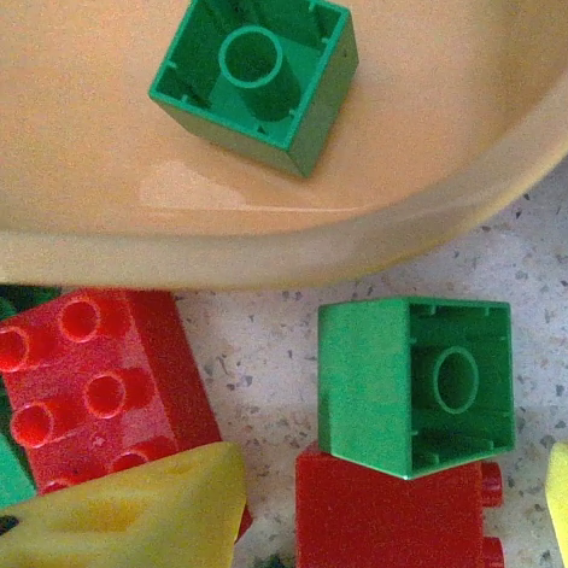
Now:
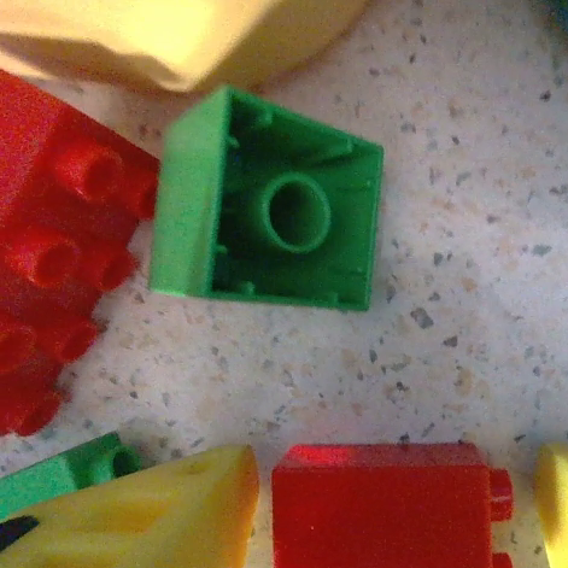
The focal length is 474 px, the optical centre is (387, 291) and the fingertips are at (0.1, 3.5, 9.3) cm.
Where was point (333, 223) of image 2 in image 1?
[480, 378]
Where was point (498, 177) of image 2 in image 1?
out of view
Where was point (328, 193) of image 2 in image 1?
[474, 354]
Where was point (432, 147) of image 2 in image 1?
[544, 291]
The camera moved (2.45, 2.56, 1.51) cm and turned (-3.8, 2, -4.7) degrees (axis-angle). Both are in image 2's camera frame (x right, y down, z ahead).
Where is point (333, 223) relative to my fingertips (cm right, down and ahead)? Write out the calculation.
Same point in image 1: (480, 378)
Lens distortion: small
Corrected for the turn = (480, 378) rotated by (3.8, -2, 4.7) degrees = (456, 352)
Disparity in y = 352 - 223 = 129 px
Pixels from centre = 352 - 291 = 61 px
Depth = (focal length · move down - pixels from centre · move ahead) / disparity = (474 · 2.56 - 61 · 1.51) / 129 = (1213.44 - 92.11) / 129 = 1121.33 / 129 = 8.7 cm
Right of the camera = (x - centre x) · depth / focal length = (333 - 387) · 8.7 / 474 = -1.0 cm
Down from the camera = (y - centre y) · depth / focal length = (223 - 291) · 8.7 / 474 = -1.2 cm
Offset = (right, down, depth) - fingertips = (-1.0, -1.2, 8.7) - (0.1, 3.5, 9.3) = (-1.1, -4.7, -0.6) cm
If I closed now, would that point be between the fingertips? no
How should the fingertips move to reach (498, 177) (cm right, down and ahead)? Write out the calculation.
Same point in image 1: out of view, so can't triangulate
Estimated depth ≈ 9.8 cm
Right of the camera = (x - centre x) · depth / focal length = (498 - 387) · 9.8 / 474 = 2.3 cm
Down from the camera = (y - centre y) · depth / focal length = (177 - 291) · 9.8 / 474 = -2.4 cm
Offset = (right, down, depth) - fingertips = (2.3, -2.4, 9.8) - (0.1, 3.5, 9.3) = (2.2, -5.9, 0.5) cm
If I closed now, would that point be between the fingertips? no
